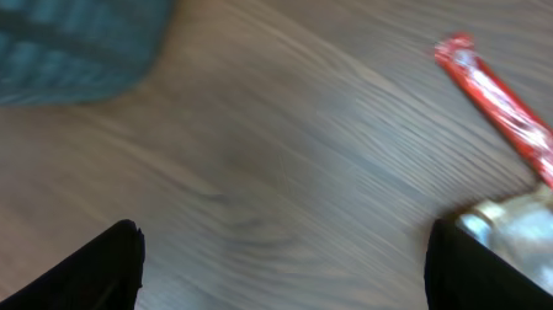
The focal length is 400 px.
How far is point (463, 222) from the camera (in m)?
0.336
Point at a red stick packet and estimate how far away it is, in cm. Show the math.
Position in the image: (511, 119)
Edge pixels: (497, 127), (523, 103)
Span in pixels = sqrt((523 - 497)^2 + (127 - 103)^2) = 35 px
Physical span: about 3.0 cm
Depth = focal length * physical span / span in pixels = 400 * 3.0 / 35 = 34.3 cm
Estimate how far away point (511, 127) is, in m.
0.337
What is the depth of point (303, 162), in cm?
35.1
